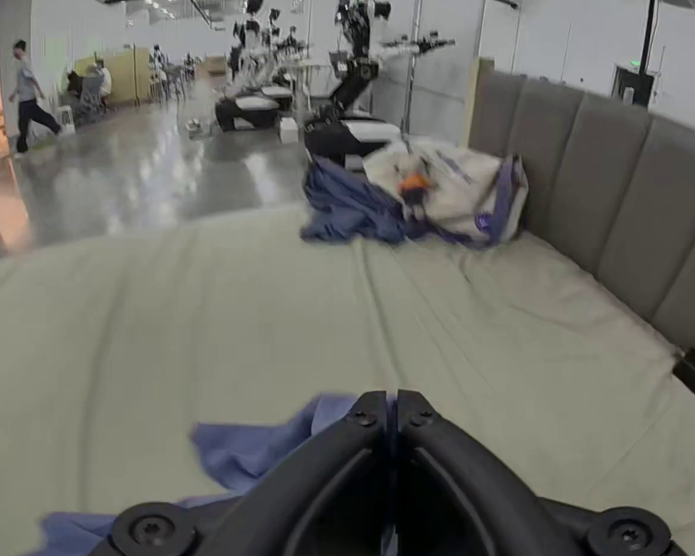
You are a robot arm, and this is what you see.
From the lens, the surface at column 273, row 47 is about 311 cm away.
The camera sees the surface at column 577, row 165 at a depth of 53 cm.
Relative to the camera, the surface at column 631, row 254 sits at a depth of 47 cm.
